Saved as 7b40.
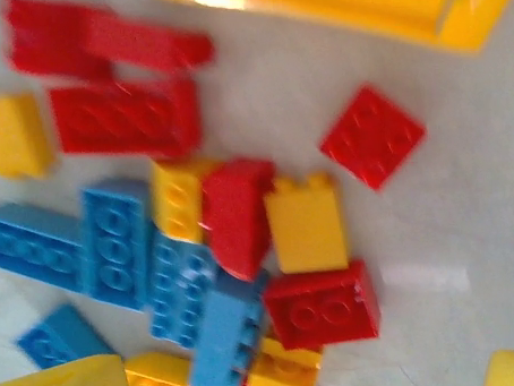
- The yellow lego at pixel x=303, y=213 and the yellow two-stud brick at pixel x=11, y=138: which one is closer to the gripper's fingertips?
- the yellow lego
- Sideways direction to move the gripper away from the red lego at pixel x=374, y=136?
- left
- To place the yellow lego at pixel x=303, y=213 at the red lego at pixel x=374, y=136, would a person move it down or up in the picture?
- up
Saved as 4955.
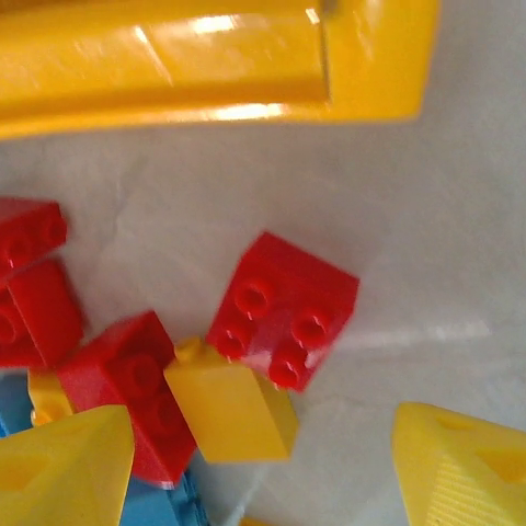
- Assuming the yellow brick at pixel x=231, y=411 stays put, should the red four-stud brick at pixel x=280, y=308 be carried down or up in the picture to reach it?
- down
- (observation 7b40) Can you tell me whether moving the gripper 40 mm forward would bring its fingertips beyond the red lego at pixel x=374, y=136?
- no
